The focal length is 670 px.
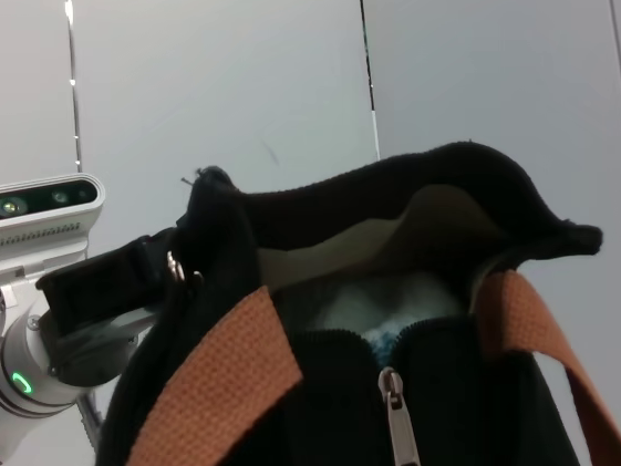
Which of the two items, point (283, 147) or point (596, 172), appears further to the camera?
point (283, 147)

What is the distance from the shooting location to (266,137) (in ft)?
2.860

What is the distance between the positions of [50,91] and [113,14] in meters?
0.122

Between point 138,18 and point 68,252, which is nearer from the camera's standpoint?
point 68,252

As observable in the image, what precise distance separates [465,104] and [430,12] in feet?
0.441

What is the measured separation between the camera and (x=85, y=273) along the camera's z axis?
0.801 ft

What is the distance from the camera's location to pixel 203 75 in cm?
84.7

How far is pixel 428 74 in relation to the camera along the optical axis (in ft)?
2.722

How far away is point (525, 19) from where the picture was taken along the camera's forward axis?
0.697 m

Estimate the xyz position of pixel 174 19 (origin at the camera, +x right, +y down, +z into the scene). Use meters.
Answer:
(-0.168, -0.265, 0.840)

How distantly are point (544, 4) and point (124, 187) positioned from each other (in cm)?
50.0

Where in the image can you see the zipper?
(399, 428)

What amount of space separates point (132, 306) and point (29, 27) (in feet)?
2.094

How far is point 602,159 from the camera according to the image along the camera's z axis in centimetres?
62.2

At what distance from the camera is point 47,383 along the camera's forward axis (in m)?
0.337

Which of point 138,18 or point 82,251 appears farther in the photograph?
point 138,18

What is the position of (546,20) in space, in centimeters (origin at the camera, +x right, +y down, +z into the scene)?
(23.7, -21.4, 67.2)

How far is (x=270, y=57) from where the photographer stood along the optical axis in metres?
0.887
